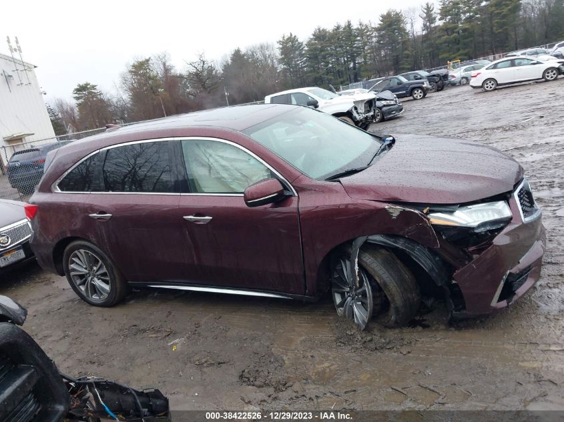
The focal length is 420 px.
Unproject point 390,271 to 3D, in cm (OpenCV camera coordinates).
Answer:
(75, 42, 292)

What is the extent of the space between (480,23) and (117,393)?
68291 millimetres

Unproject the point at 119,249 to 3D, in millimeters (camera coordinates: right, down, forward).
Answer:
(-1570, 368, 4090)

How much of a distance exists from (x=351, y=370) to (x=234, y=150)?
1.89m

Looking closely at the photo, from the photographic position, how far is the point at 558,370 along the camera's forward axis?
2.54 m

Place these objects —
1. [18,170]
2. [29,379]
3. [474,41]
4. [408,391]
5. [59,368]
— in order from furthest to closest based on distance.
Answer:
1. [474,41]
2. [18,170]
3. [59,368]
4. [408,391]
5. [29,379]

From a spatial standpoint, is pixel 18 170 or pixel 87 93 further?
pixel 87 93

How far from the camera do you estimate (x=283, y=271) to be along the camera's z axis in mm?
3332

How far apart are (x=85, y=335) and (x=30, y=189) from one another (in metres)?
10.9

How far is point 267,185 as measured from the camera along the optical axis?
3.05 metres

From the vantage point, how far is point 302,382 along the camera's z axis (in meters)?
2.89

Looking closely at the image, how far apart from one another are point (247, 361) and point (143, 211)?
162 centimetres

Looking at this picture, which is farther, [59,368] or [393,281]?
[59,368]

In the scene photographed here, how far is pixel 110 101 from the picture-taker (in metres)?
53.9

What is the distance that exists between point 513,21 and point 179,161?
66542mm

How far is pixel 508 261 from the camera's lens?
2703 millimetres

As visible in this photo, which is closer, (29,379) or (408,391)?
(29,379)

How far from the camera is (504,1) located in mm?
56531

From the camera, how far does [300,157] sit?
135 inches

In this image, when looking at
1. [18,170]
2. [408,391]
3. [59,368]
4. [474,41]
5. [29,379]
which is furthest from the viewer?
[474,41]

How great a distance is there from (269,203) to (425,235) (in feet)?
3.70

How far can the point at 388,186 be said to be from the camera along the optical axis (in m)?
2.91

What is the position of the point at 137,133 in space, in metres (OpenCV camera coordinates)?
(-1.37, -0.74, 4.01)
